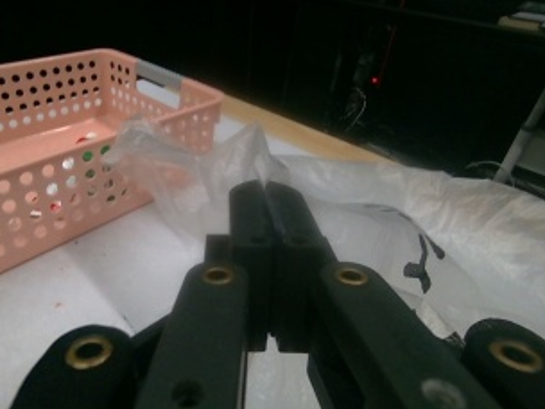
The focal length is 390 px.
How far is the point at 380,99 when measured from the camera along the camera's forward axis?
6.747 ft

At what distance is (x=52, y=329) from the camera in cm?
22.7

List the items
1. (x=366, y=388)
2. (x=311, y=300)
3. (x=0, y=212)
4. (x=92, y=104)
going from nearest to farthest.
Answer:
1. (x=366, y=388)
2. (x=311, y=300)
3. (x=0, y=212)
4. (x=92, y=104)

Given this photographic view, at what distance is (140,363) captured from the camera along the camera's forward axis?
2.31 inches

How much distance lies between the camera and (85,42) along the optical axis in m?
1.223

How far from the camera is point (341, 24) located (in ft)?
5.236

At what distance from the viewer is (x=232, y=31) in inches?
56.42

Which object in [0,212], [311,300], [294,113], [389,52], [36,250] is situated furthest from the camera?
[389,52]

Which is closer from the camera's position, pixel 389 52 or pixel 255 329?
pixel 255 329

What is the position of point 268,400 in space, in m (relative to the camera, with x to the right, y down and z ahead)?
(-0.003, 0.104, 0.206)

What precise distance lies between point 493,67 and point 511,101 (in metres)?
0.151

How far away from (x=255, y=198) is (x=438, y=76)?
189.7cm

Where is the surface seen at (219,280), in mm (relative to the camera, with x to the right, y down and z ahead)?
(-10, 14, 71)

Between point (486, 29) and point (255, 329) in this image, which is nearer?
point (255, 329)

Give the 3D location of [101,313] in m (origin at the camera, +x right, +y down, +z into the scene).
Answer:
(-0.111, 0.070, 0.242)

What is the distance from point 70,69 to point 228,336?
0.497 metres

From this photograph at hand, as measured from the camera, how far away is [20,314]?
23.3 centimetres

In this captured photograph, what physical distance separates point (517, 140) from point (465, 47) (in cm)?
45.4

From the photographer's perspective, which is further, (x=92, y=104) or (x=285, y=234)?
(x=92, y=104)

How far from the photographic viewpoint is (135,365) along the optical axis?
56mm

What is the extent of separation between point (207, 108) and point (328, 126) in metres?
1.667

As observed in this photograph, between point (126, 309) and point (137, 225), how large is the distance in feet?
0.296

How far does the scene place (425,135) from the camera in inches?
74.00
